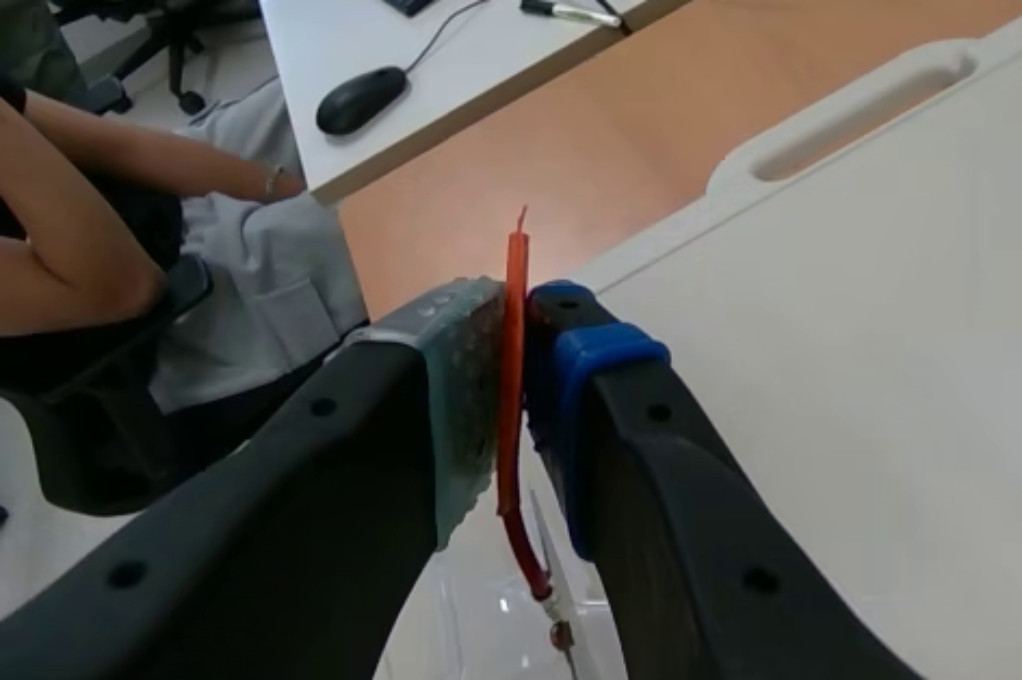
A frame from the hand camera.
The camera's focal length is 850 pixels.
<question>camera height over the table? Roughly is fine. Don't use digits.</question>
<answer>two hundred fifty-four millimetres</answer>
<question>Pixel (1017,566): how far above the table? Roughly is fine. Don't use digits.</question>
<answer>zero millimetres</answer>
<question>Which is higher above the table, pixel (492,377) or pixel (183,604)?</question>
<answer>pixel (183,604)</answer>
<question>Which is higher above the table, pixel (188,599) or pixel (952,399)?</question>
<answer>pixel (188,599)</answer>
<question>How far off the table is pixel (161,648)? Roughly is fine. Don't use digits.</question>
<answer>two hundred six millimetres</answer>
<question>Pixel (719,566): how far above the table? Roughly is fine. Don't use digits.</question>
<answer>one hundred eighty-nine millimetres</answer>
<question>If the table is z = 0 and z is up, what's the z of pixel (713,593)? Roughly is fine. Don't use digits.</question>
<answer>one hundred ninety millimetres</answer>
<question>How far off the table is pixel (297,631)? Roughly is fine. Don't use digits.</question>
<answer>one hundred eighty-seven millimetres</answer>
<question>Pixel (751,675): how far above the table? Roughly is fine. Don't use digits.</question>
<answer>one hundred ninety-four millimetres</answer>
